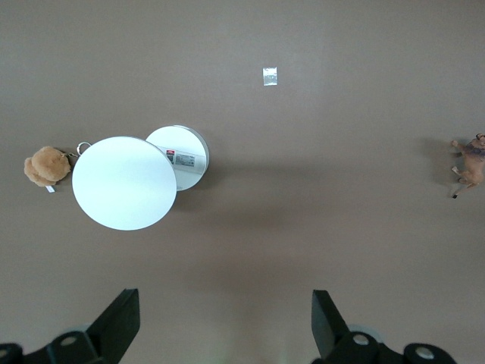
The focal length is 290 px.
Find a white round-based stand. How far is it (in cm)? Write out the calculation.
Pixel: (180, 143)
Edge pixels: (167, 127), (200, 179)
Span in the image = √((200 − 167)² + (179 − 127)²) = 62 px
True span ≈ 10.8 cm
Distance from the camera = focal length × true span / span in the image = 290 × 10.8 / 62 = 50.5 cm
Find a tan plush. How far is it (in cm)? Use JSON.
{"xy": [48, 167], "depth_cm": 53.2}
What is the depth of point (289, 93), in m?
0.52
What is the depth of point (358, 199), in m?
0.57
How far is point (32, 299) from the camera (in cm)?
64.0
